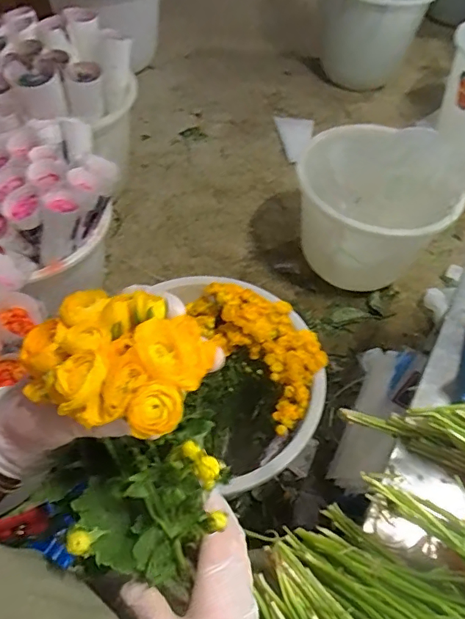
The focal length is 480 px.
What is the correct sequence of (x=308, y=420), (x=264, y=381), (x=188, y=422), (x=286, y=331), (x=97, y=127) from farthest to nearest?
(x=97, y=127) → (x=264, y=381) → (x=286, y=331) → (x=308, y=420) → (x=188, y=422)

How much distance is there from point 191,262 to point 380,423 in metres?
1.432

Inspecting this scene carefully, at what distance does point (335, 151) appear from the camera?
168.6cm

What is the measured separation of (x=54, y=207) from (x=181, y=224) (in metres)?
0.868

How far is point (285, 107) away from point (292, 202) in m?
0.896

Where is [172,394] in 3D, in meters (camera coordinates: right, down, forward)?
(-0.029, 0.042, 0.236)

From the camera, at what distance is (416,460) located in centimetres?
72.1

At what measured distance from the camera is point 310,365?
1153 mm

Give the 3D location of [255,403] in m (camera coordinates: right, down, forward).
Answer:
(0.067, 0.277, 1.404)

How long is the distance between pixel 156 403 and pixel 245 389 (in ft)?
3.811

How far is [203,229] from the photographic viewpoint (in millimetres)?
2049

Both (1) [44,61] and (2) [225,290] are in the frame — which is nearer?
(2) [225,290]

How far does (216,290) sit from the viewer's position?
129.5cm

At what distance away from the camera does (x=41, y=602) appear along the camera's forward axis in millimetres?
269

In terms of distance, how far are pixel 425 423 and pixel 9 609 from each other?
60.2cm

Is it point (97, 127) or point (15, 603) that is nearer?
point (15, 603)

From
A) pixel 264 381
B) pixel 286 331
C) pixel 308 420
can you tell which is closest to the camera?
pixel 308 420

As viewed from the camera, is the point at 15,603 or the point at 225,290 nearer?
the point at 15,603

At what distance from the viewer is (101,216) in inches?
55.04

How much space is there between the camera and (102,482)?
0.303 metres

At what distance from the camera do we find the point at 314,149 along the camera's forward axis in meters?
1.725

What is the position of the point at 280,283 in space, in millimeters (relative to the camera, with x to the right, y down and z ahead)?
(202, -108, 1979)

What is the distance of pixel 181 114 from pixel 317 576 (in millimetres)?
2428
